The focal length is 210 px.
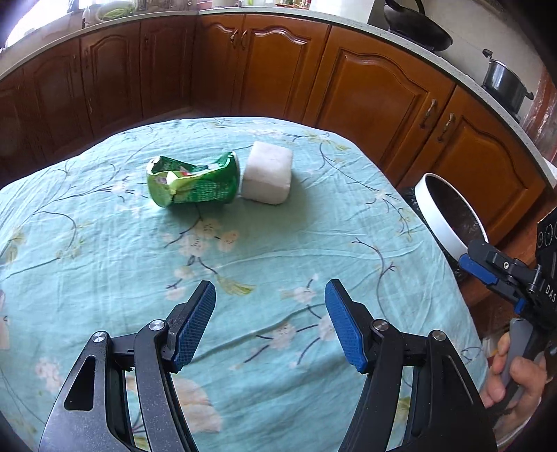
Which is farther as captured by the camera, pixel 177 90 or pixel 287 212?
pixel 177 90

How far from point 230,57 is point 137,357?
47.11 inches

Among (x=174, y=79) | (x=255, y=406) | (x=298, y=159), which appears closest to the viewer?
(x=255, y=406)

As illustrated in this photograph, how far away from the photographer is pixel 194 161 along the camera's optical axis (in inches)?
9.82

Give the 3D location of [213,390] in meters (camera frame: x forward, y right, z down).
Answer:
(0.112, -0.037, 0.110)

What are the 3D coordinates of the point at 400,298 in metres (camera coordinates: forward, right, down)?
(0.181, 0.135, 0.071)

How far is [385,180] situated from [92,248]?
39.4 cm

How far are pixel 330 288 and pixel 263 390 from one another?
8.9 centimetres

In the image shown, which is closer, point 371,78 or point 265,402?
point 265,402

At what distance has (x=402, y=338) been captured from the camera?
62 millimetres

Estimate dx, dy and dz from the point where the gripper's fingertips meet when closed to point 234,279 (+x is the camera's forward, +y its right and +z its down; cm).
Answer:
(3.7, -2.7, 0.6)

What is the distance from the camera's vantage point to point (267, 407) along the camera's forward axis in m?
0.110

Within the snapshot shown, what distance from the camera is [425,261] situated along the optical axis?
21.8 centimetres

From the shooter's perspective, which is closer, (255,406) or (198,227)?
(255,406)

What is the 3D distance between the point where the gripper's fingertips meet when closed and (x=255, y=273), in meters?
0.046

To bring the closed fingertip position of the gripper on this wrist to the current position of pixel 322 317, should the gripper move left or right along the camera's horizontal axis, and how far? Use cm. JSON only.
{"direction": "right", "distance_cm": 4.4}

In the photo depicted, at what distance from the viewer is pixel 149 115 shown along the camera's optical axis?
1086 mm

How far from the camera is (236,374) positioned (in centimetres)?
12.2

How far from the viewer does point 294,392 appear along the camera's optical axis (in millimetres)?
119

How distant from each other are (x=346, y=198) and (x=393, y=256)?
94 mm

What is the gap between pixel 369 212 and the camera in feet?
0.819

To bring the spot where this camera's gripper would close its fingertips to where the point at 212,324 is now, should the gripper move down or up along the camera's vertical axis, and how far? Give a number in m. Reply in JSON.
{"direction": "down", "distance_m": 0.035}

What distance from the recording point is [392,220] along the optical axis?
25.0cm

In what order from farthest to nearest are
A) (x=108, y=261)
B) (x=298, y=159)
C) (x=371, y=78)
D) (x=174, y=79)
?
(x=174, y=79), (x=371, y=78), (x=298, y=159), (x=108, y=261)

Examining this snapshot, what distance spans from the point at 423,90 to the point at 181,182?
69.4 centimetres

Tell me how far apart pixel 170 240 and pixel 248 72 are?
982mm

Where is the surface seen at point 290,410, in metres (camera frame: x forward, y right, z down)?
(0.110, 0.016, 0.128)
